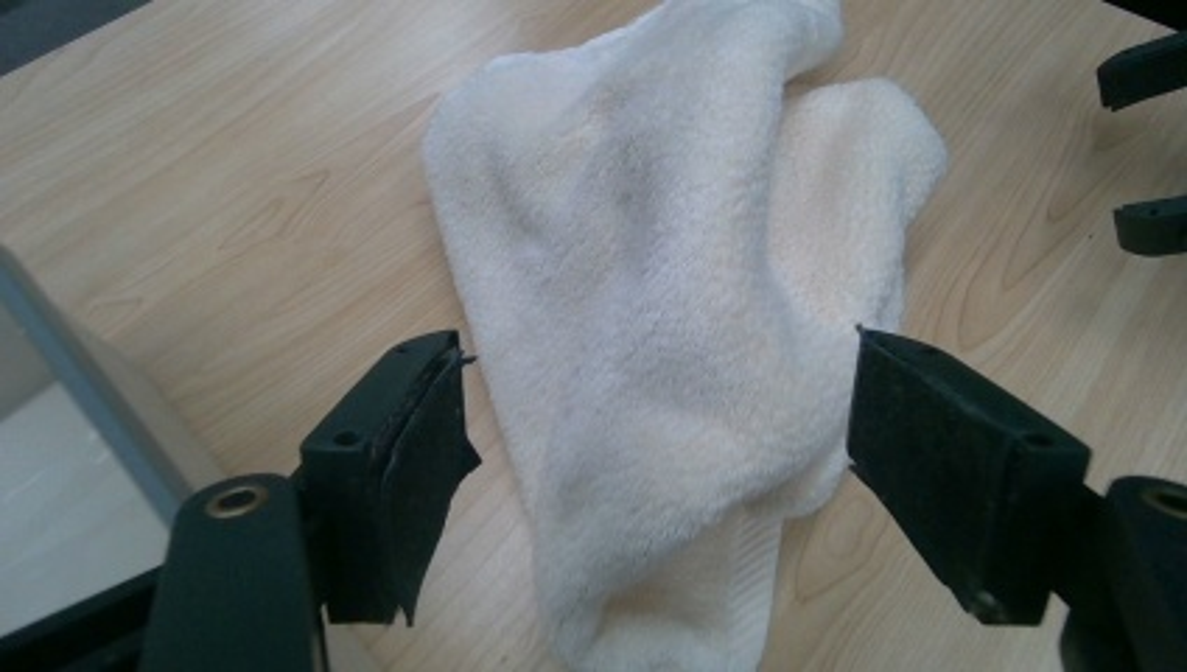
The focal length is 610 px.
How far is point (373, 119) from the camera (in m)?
0.31
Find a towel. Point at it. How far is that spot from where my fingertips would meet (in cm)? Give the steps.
Where the fingertips would meet: at (649, 371), depth: about 11.2 cm
Towel: at (678, 200), depth: about 18.8 cm
Forward = object depth - fingertip depth = 18.8 - 11.2 = 7.6 cm
Right of the fingertips: about 1.7 cm
Down from the fingertips: about -4.8 cm
Total distance = sqrt(forward^2 + right^2 + down^2) = sqrt(7.6^2 + 1.7^2 + (-4.8)^2) = 9.1 cm
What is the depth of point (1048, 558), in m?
0.07
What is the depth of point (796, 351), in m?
0.19
